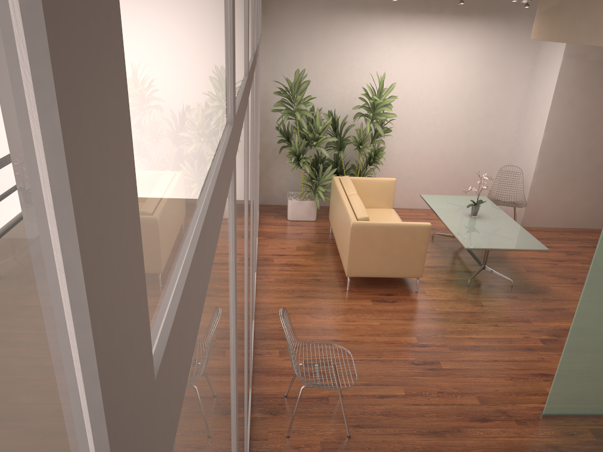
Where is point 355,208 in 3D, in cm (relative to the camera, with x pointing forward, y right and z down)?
(588, 60, -19)

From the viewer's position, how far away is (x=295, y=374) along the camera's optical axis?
3559 millimetres

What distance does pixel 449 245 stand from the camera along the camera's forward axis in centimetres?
720

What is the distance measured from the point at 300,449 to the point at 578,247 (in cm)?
556

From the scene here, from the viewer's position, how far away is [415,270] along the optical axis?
5.77 m

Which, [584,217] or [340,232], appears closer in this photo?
[340,232]

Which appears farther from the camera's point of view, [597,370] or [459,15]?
[459,15]

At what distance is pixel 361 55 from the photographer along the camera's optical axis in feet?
25.3

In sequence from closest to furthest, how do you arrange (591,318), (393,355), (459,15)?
1. (591,318)
2. (393,355)
3. (459,15)

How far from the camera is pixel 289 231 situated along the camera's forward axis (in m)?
7.38

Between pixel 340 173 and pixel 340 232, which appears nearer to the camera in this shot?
pixel 340 232

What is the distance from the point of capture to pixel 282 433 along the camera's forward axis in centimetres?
368

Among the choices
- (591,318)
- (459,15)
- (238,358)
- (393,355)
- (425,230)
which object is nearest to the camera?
(238,358)

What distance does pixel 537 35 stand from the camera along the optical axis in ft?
14.5

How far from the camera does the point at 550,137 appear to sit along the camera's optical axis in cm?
755

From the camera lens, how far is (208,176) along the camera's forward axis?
74 cm

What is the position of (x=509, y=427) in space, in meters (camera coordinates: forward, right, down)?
(3.86, 1.57, 1.52)

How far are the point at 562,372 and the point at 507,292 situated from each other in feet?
7.16

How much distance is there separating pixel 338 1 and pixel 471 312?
4574 millimetres

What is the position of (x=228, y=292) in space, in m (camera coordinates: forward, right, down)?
(1.21, -0.17, 0.15)

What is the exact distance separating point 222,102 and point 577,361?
377 centimetres

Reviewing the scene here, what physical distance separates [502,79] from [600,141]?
1.64m

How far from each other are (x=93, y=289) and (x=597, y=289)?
400 cm
